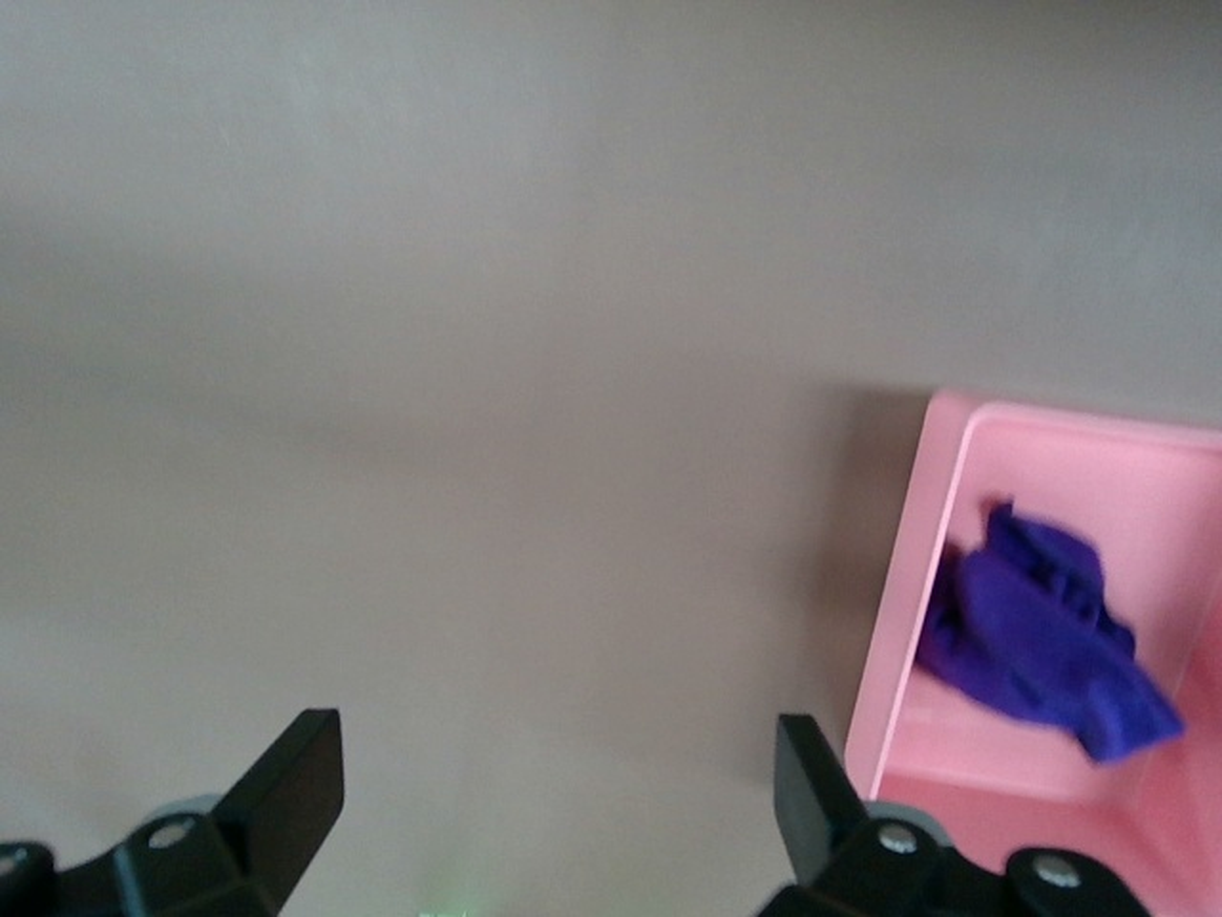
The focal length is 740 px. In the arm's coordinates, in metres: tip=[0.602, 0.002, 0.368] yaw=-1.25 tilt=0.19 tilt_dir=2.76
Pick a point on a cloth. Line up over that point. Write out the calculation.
Cloth: pixel (1041, 633)
Going straight down, the gripper lands at: (658, 411)
Offset right in the image ≈ 0.253 m
Offset up in the image ≈ -0.134 m
Image right, in the arm's axes = (cos(yaw), sin(yaw)) = (cos(-1.25), sin(-1.25)) = (0.315, -0.949)
Image up, in the arm's axes = (-sin(yaw), cos(yaw)) = (0.949, 0.315)
Move = offset right × image right + offset up × image up = 0.253 × (0.315, -0.949) + (-0.134) × (0.949, 0.315) = (-0.047, -0.282) m
New position = tip + move = (0.602, 0.002) + (-0.047, -0.282) = (0.555, -0.280) m
Length of the move = √((-0.047)² + (-0.282)²) = 0.286 m
Lined up to begin with (within 0.02 m)? 0.286 ≥ 0.02, so no
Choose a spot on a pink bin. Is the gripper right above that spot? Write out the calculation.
Pink bin: pixel (898, 614)
Going straight down, the gripper lands at: (658, 411)
Offset right in the image ≈ 0.163 m
Offset up in the image ≈ -0.127 m
Image right, in the arm's axes = (cos(yaw), sin(yaw)) = (cos(-1.25), sin(-1.25)) = (0.315, -0.949)
Image up, in the arm's axes = (-sin(yaw), cos(yaw)) = (0.949, 0.315)
Move = offset right × image right + offset up × image up = 0.163 × (0.315, -0.949) + (-0.127) × (0.949, 0.315) = (-0.069, -0.195) m
New position = tip + move = (0.602, 0.002) + (-0.069, -0.195) = (0.533, -0.193) m
Length of the move = √((-0.069)² + (-0.195)²) = 0.207 m
Lined up (within 0.02 m)? 0.207 ≥ 0.02, so no
